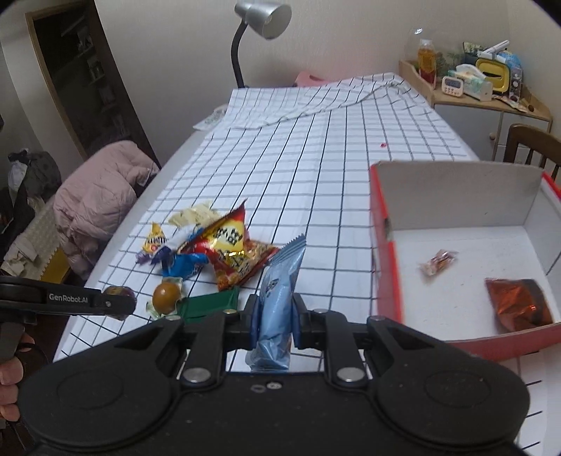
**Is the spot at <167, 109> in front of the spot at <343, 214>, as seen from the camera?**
no

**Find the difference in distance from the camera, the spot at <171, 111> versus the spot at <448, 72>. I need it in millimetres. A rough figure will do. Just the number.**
442

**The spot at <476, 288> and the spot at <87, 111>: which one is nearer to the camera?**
spot at <476, 288>

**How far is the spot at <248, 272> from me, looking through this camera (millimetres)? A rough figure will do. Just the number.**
324

